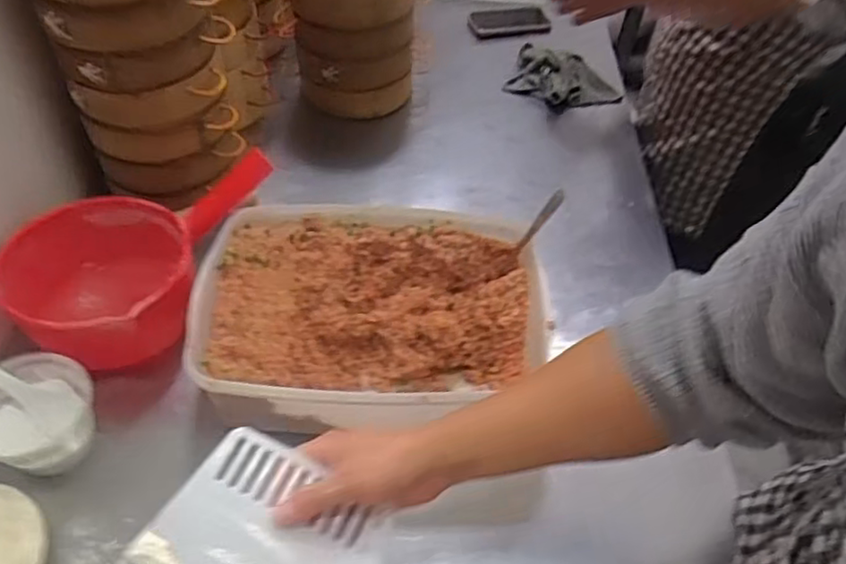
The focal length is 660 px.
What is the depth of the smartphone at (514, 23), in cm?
128.0
